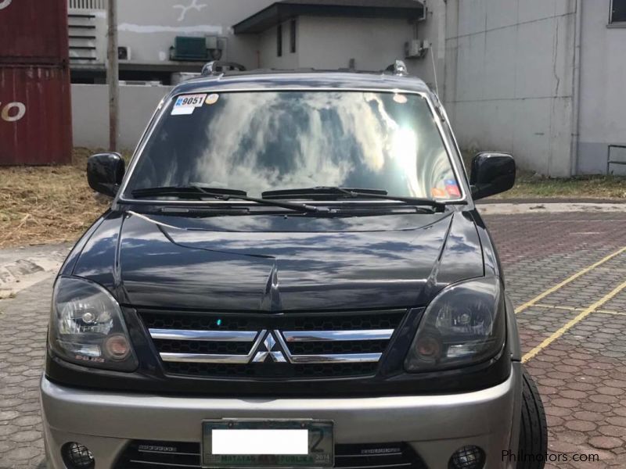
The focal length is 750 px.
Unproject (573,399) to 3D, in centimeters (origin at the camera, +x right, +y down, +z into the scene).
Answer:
(156, 99, 451)

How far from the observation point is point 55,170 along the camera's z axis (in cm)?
1562

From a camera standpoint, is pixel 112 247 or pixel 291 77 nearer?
pixel 112 247

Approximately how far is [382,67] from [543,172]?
22.9ft

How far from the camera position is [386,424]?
8.07 ft

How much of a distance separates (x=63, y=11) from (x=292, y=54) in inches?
362

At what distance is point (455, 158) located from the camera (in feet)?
12.3

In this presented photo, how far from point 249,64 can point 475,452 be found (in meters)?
26.5

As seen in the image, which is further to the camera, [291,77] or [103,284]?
[291,77]

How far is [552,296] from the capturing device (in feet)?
23.9

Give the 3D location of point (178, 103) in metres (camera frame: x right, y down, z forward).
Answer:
(-0.73, -0.71, 4.10)

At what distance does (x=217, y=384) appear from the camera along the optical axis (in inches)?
101

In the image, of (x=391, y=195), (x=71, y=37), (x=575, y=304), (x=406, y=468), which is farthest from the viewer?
(x=71, y=37)

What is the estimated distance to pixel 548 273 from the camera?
8406 millimetres

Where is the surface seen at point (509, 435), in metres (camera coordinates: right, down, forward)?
(0.69, 0.71, 2.64)

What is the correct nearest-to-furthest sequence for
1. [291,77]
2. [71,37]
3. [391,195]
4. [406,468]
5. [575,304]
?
[406,468]
[391,195]
[291,77]
[575,304]
[71,37]

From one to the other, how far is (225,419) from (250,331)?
0.30 meters

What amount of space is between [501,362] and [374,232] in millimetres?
742

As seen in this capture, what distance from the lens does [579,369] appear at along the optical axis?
507cm

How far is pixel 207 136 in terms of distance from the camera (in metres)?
3.86

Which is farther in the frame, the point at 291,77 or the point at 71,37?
the point at 71,37

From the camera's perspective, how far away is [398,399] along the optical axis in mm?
2514

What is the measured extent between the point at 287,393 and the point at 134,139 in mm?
18716
